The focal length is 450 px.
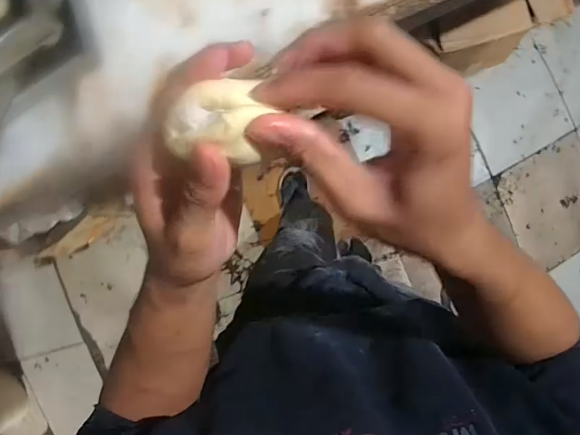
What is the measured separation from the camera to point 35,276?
4.763ft

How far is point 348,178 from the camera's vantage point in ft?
0.650

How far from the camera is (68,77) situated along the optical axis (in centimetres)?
55.5

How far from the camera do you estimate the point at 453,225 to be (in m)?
0.208

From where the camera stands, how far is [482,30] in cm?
82.1

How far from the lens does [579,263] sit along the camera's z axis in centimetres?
137.7

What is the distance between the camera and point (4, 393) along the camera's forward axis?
4.794 feet
